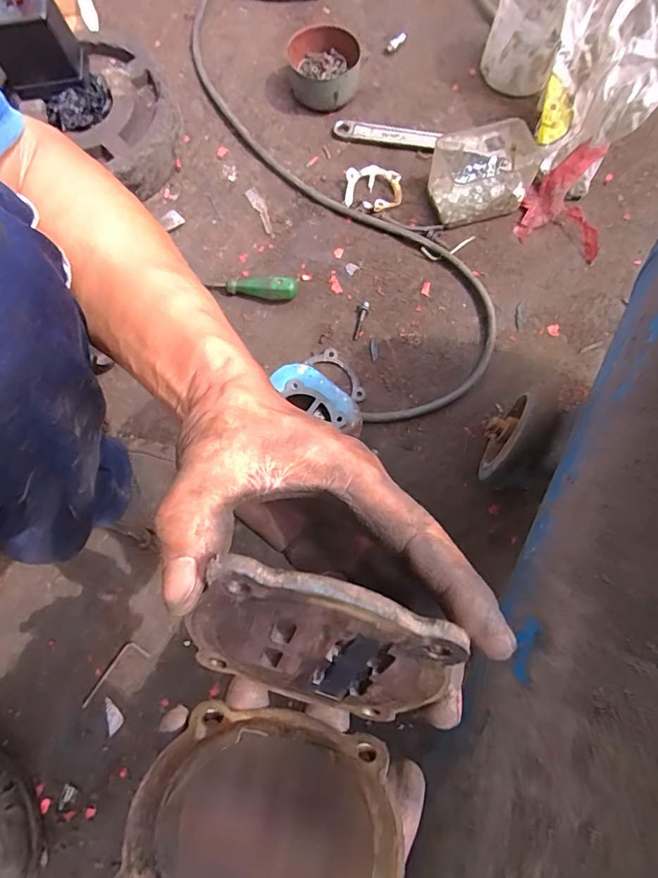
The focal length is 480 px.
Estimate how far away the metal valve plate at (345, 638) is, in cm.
16.0
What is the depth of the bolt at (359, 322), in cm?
60.9
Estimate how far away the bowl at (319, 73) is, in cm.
68.4
